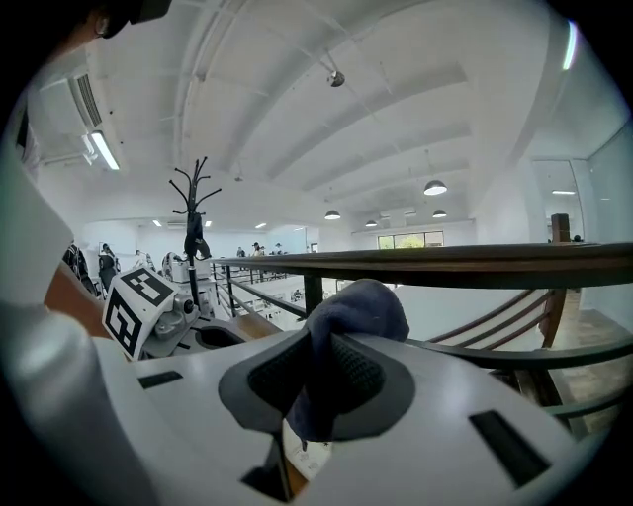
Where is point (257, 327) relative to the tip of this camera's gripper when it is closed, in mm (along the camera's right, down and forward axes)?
(-306, 319, 597)

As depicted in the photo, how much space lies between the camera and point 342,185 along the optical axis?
613.3 centimetres

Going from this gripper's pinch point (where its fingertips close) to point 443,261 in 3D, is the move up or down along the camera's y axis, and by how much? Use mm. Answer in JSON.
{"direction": "up", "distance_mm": 43}

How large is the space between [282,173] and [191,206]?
514.4 cm

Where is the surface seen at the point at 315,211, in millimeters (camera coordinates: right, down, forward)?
(-151, -2117, 7031)

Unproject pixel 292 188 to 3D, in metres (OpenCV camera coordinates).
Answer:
(-1.200, -3.142, 6.542)

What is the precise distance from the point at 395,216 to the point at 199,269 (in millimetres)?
7808

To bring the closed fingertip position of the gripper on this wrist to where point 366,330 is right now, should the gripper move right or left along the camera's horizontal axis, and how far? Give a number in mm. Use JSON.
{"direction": "right", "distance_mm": 42}

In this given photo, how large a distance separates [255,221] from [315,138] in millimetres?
4211

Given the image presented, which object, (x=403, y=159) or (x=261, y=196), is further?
(x=261, y=196)

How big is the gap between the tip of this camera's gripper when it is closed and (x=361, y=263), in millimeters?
283

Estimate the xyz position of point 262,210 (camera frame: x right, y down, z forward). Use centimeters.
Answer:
(-248.2, -201.2, 632.0)

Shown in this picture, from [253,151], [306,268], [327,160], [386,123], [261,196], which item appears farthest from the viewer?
[261,196]

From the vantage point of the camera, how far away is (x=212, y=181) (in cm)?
450.0

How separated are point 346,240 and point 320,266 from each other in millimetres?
7033

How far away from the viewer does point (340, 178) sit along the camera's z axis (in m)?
5.605

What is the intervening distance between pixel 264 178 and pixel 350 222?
4446mm

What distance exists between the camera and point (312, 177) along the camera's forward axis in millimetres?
5716

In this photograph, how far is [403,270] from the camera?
0.966 feet

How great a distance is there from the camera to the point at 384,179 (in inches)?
216.84

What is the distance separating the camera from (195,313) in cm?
16.9

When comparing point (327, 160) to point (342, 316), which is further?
point (327, 160)

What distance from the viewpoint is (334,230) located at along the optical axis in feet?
23.614

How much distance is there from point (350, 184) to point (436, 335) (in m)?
6.194

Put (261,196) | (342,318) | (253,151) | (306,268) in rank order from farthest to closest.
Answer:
(261,196) > (253,151) > (306,268) > (342,318)

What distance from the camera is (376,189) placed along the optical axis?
5792mm
